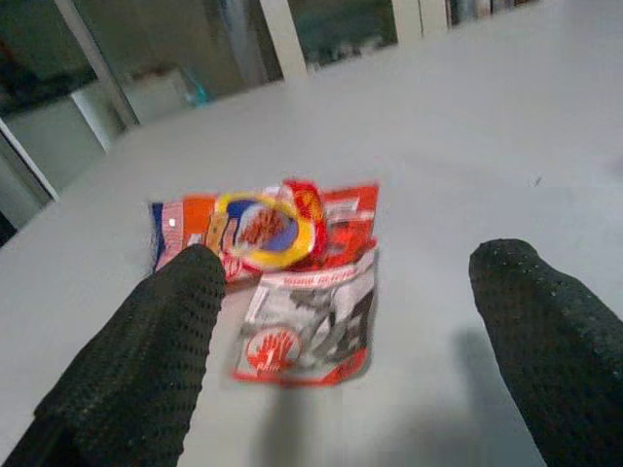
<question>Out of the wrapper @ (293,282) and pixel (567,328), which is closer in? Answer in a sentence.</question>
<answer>It looks like pixel (567,328) is nearer.</answer>
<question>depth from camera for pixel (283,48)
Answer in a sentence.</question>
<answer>Pixel (283,48) sits about 933 millimeters away.</answer>
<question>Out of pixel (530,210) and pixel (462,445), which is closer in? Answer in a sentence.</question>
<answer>That's pixel (462,445).</answer>
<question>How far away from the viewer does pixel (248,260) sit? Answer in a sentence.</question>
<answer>It's roughly 215 millimeters from the lens.</answer>
